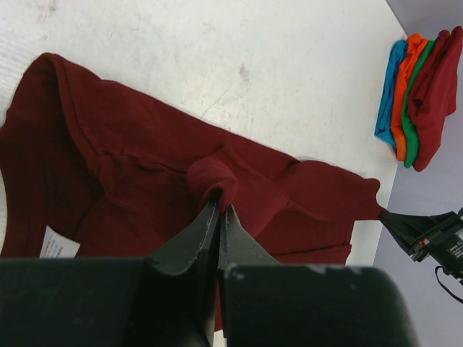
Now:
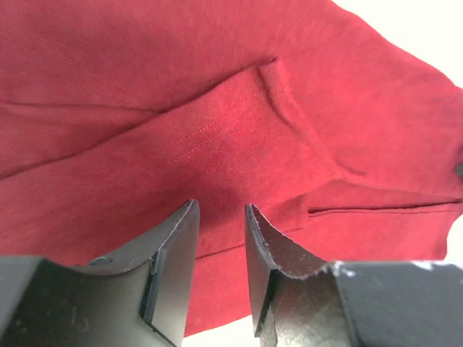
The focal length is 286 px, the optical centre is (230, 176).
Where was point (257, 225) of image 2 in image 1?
on the gripper
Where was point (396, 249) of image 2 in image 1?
hidden
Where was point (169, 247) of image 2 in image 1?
on the gripper
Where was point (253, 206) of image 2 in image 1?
on the gripper
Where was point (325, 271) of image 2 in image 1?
on the gripper
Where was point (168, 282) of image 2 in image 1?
on the gripper
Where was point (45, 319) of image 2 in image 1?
on the gripper
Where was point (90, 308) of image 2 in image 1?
on the gripper
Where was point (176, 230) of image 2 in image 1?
on the gripper
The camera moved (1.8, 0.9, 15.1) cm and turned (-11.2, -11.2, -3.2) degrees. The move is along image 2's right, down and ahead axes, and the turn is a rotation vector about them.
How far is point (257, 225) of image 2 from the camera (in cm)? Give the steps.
Same point in image 1: it moves with the camera, so can't triangulate
Estimated depth ≈ 10.9 cm
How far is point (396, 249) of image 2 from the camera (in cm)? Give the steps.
Same point in image 1: hidden, so can't triangulate
Estimated depth ≈ 37.4 cm
